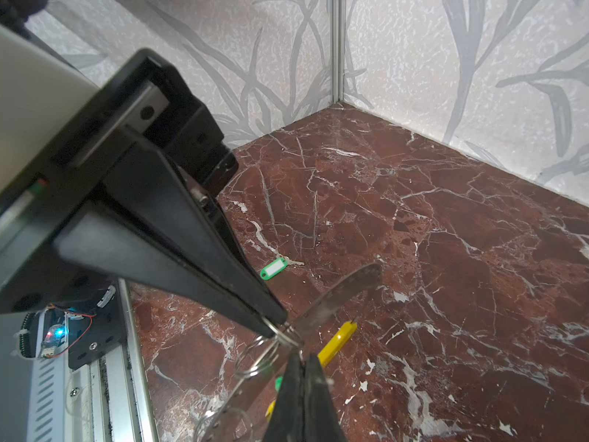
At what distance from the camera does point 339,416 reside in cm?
27.4

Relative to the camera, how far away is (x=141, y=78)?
0.10m

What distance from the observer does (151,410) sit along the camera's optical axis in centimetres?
30.3

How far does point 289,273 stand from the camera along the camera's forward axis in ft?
1.32

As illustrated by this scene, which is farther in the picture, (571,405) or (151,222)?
(571,405)

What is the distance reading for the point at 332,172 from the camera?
0.57 metres

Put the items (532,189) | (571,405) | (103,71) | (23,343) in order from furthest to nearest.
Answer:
1. (103,71)
2. (532,189)
3. (23,343)
4. (571,405)

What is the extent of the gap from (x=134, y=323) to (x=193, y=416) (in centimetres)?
17.1

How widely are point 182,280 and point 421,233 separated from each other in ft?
1.39

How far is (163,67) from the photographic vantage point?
0.10 meters

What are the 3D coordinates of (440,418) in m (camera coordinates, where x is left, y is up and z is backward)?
(-0.157, -0.198, -0.261)

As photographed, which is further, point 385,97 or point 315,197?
point 385,97

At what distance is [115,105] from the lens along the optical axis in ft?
0.32

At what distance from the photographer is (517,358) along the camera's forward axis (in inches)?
11.33

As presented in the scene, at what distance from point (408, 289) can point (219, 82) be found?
62.5 centimetres

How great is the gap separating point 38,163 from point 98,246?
36 millimetres

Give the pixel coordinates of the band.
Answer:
(341, 295)

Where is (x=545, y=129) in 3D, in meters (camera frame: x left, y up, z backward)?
(-0.467, 0.160, -0.452)
